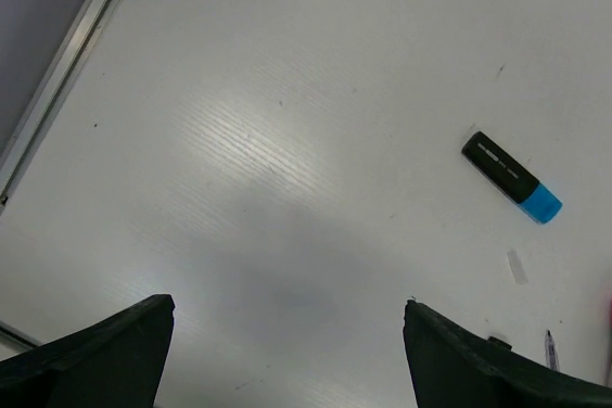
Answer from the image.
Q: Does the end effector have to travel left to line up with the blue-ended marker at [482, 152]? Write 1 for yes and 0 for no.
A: 0
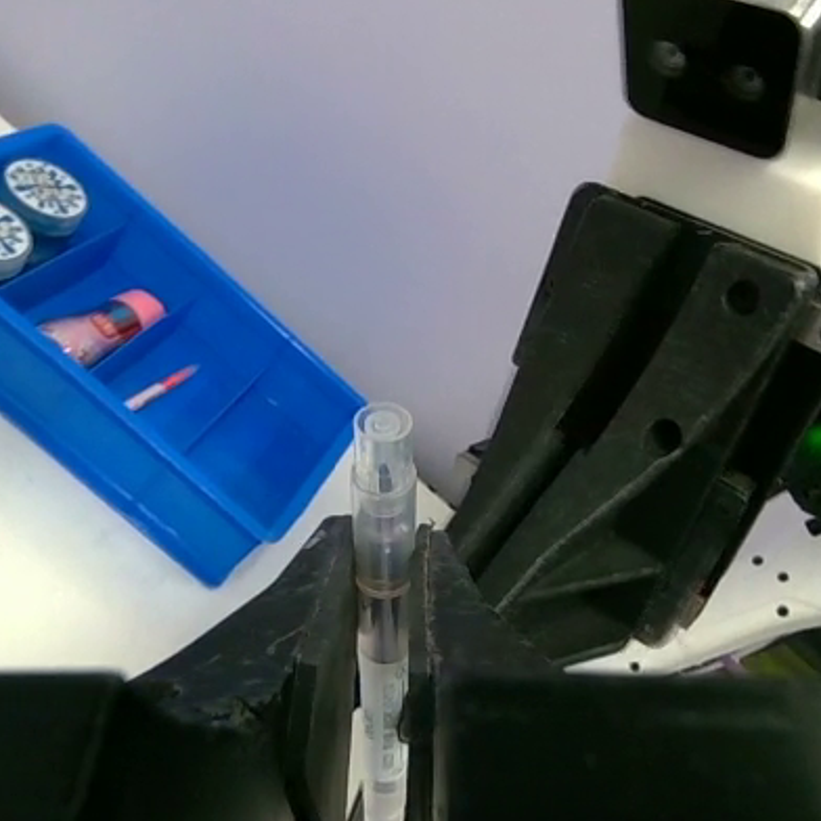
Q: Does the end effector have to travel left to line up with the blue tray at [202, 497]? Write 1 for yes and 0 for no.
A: 1
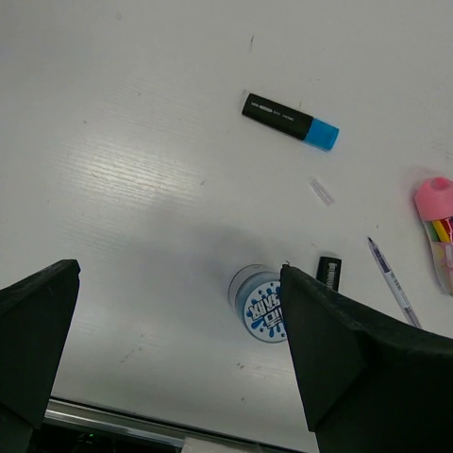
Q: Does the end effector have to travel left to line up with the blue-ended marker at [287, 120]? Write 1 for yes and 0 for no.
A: 0
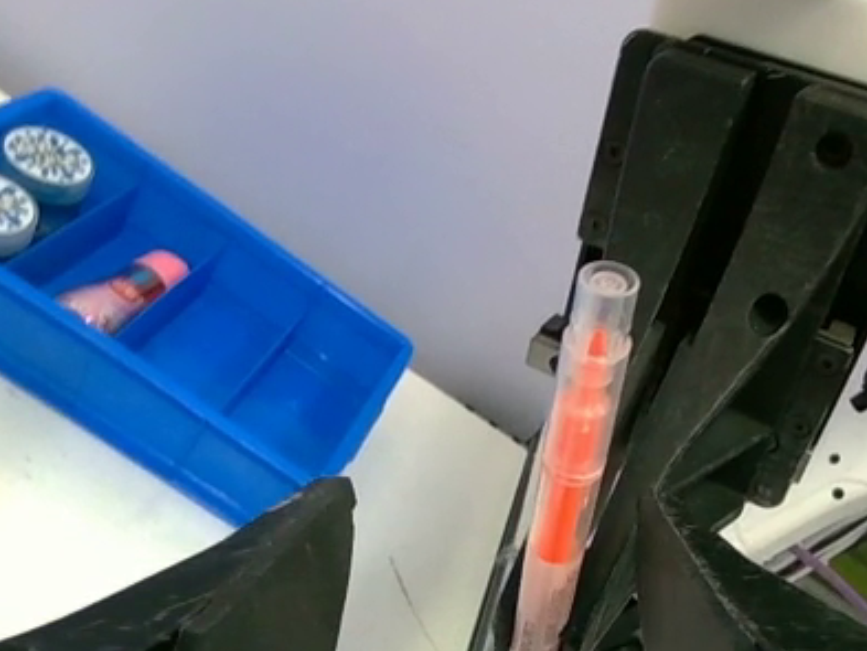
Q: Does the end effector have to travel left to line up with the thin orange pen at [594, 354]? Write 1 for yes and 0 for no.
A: 0
